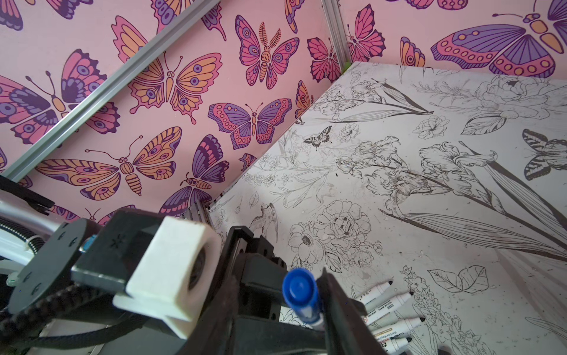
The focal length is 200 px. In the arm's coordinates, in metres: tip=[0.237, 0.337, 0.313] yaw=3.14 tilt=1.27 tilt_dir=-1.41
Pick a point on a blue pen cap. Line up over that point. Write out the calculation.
Blue pen cap: at (300, 290)
Going straight down, the gripper lands at: (376, 345)
Error right in the picture ≈ 0.017 m (measured parallel to the ground, though from here the point appears left of the landing spot)
Error up in the picture ≈ -0.006 m (measured parallel to the ground, though from here the point appears above the landing spot)
Picture right, in the arm's axes = (cos(yaw), sin(yaw)) = (cos(3.14), sin(3.14)) = (-1.000, 0.002)
Picture up, in the arm's axes = (-sin(yaw), cos(yaw)) = (-0.002, -1.000)
Move = error right × picture right + error up × picture up = 0.017 × (-1.000, 0.002) + (-0.006) × (-0.002, -1.000) = (-0.017, 0.006) m
Target = tip + move = (0.237, 0.337) + (-0.017, 0.006) = (0.220, 0.343) m
Length of the move = √((-0.017)² + 0.006²) = 0.018 m
Already lined up (within 0.02 m)? 0.018 < 0.02, so yes
